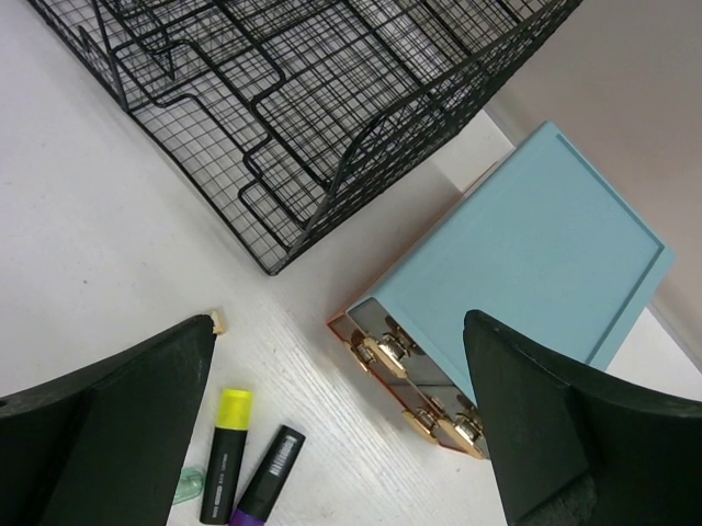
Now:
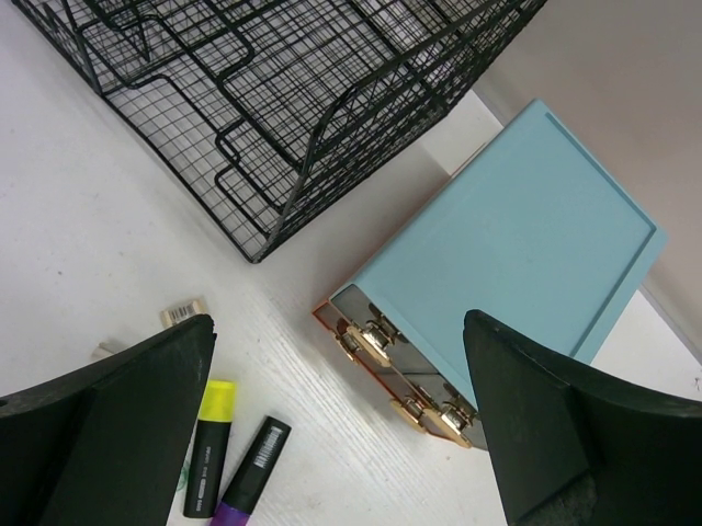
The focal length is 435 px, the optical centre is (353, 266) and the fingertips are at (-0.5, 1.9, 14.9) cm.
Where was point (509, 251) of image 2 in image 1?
[521, 267]
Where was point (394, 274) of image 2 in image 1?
[411, 288]
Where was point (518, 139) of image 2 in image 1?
[530, 159]
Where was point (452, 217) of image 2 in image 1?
[467, 234]
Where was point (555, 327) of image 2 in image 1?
[567, 339]
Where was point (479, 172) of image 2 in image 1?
[493, 191]
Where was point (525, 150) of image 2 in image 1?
[537, 170]
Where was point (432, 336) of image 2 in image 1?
[447, 349]
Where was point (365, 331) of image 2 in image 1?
[382, 343]
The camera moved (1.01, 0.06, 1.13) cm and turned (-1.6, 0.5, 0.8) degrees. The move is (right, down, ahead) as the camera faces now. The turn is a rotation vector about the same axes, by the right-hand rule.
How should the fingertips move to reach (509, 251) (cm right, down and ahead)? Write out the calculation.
Same point in image 1: (521, 267)
Lens distortion: small
Without the rotation = (521, 267) rotated by (1.6, -0.5, -0.8) degrees = (517, 253)
Shift in x = 517 - 509 = 8 px, too small to triangulate
Depth by eye: about 31.2 cm
Right of the camera = (x - centre x) * depth / focal length = (509 - 353) * 31.2 / 435 = 11.2 cm
Down from the camera = (y - centre y) * depth / focal length = (251 - 266) * 31.2 / 435 = -1.1 cm
Offset = (right, down, depth) - fingertips = (11.2, -1.1, 31.2) - (-0.5, 1.9, 14.9) = (11.7, -3.0, 16.3) cm
Would closing now pinch that exact spot? no
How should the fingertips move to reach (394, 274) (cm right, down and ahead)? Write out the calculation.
Same point in image 1: (411, 288)
Lens distortion: small
Without the rotation = (411, 288) rotated by (1.6, -0.5, -0.8) degrees = (407, 275)
Shift in x = 407 - 394 = 13 px
Pixels from centre = 407 - 353 = 54 px
Depth = (focal length * move right - pixels from centre * move ahead) / shift = (435 * 1.01 - 54 * 1.13) / 13 = (439.35 - 61.02) / 13 = 378.33 / 13 = 29.1 cm
Right of the camera = (x - centre x) * depth / focal length = (394 - 353) * 29.1 / 435 = 2.7 cm
Down from the camera = (y - centre y) * depth / focal length = (274 - 266) * 29.1 / 435 = 0.5 cm
Offset = (right, down, depth) - fingertips = (2.7, 0.5, 29.1) - (-0.5, 1.9, 14.9) = (3.2, -1.4, 14.2) cm
Would closing now pinch that exact spot? no
